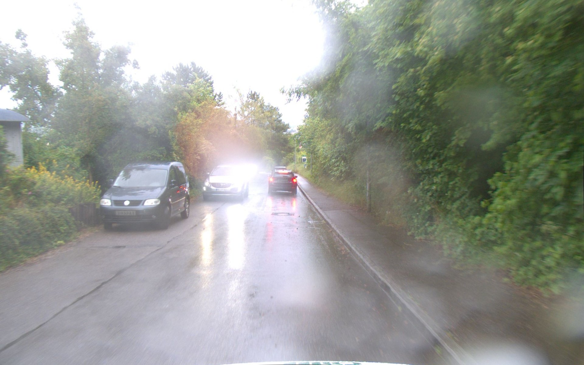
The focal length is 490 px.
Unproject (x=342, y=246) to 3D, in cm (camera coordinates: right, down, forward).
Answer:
(96, 135, 1036)

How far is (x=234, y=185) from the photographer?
23.1 metres

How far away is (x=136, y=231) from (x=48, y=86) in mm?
8846

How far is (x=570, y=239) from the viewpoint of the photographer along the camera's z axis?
5293 millimetres

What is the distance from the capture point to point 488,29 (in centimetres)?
578

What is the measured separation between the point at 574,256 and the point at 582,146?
3.99ft

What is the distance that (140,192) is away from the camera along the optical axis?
42.5 feet

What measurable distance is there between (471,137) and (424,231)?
87.7 inches

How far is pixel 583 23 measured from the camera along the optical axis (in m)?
5.33

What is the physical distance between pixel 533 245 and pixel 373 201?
9.98 meters

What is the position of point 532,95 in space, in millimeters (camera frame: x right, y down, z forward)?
(2903, -980, 6046)

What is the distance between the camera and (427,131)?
8.77 meters

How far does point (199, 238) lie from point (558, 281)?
776cm

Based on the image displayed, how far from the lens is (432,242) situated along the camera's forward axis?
988cm

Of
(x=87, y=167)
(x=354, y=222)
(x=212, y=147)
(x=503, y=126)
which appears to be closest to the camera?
(x=503, y=126)

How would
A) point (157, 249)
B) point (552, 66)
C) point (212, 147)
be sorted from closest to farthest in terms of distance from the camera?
point (552, 66)
point (157, 249)
point (212, 147)

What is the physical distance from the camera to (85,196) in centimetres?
1357

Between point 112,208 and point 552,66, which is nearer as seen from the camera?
point 552,66

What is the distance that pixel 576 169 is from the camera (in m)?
5.39

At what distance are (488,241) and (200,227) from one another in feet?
26.1

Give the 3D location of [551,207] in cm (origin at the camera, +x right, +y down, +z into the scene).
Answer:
(291, 30, 561)

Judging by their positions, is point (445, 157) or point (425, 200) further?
point (425, 200)

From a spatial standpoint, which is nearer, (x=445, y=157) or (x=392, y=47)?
(x=392, y=47)
